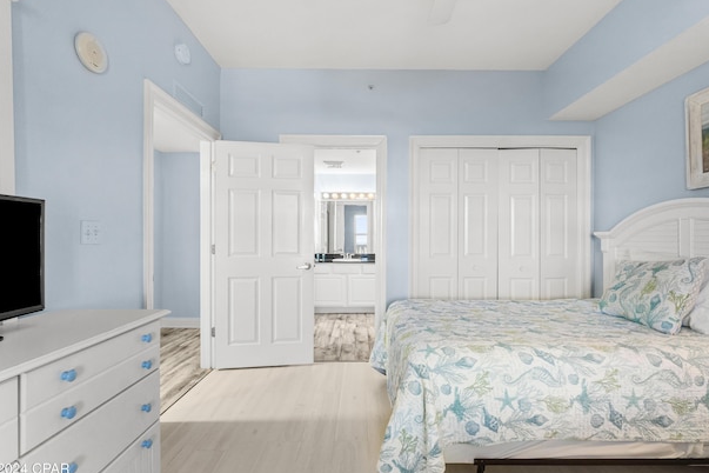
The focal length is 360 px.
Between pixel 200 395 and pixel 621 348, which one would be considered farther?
pixel 200 395

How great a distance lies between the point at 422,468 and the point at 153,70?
8.95 ft

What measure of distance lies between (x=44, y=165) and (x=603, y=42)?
11.4 feet

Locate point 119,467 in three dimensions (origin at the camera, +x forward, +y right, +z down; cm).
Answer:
(131, -84, 82)

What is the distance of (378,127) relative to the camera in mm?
3491

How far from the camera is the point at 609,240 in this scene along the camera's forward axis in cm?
310

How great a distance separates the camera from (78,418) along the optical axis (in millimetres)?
1119

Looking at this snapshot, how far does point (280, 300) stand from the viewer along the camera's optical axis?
10.9 ft

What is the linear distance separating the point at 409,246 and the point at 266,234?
1340mm

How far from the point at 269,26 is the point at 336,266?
3.61 meters

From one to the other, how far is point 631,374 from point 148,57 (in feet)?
10.3

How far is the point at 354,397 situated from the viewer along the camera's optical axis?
2.70 meters

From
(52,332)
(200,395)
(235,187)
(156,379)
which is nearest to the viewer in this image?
(52,332)

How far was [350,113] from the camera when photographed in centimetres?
350

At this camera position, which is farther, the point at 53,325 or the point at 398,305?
the point at 398,305

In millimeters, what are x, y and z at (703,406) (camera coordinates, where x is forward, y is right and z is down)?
(1566, 1536, 747)

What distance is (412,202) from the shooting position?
3.47 m

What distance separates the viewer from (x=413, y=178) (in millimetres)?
3473

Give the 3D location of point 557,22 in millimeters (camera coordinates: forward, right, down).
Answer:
(2727, 1529, -1600)

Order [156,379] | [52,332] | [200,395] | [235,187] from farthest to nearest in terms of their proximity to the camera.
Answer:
[235,187] → [200,395] → [156,379] → [52,332]

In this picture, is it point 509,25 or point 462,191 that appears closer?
point 509,25

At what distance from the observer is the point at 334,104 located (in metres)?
3.50

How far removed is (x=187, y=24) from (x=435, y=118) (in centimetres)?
221
